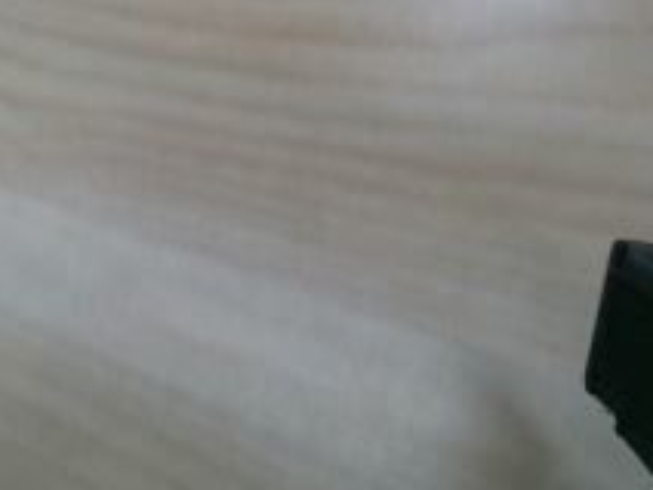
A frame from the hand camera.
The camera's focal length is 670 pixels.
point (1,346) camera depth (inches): 4.3
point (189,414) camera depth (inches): 4.3
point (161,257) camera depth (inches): 4.8
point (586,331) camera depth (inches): 4.9
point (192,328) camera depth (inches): 4.6
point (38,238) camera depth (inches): 4.7
